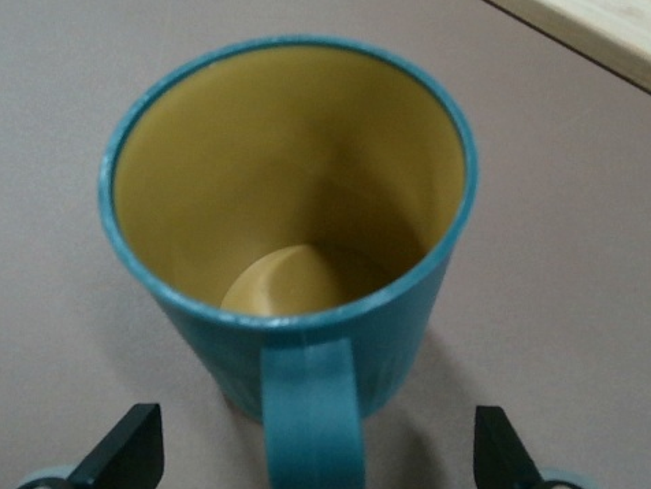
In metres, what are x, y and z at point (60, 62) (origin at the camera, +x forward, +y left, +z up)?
(0.292, 0.144, 0.099)

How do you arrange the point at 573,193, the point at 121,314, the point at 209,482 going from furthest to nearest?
the point at 573,193, the point at 121,314, the point at 209,482

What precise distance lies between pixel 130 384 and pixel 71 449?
0.027 m

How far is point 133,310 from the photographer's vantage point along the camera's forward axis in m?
0.208

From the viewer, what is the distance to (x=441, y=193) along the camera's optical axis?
0.138 metres

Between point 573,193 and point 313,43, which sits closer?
point 313,43

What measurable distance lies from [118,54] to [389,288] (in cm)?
25.9

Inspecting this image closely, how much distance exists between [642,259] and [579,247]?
25 millimetres

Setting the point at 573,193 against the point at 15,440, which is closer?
the point at 15,440

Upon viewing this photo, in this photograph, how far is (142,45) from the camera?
29.7 cm

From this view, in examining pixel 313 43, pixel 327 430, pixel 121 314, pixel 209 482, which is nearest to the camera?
pixel 327 430

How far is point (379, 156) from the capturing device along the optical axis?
0.531 ft

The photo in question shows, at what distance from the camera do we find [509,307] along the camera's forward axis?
0.201m

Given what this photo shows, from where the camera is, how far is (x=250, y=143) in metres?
0.162

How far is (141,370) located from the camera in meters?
0.194

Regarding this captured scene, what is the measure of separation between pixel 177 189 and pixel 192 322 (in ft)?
0.186

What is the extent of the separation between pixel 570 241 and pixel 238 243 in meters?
0.135

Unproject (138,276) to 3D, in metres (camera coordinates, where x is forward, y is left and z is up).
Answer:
(0.102, 0.035, -0.006)

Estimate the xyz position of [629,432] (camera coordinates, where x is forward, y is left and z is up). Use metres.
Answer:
(0.173, -0.102, -0.063)

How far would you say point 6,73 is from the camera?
0.946 feet

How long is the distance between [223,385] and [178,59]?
0.203 m

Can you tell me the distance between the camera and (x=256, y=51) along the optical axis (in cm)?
13.8

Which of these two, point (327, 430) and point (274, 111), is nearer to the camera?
point (327, 430)
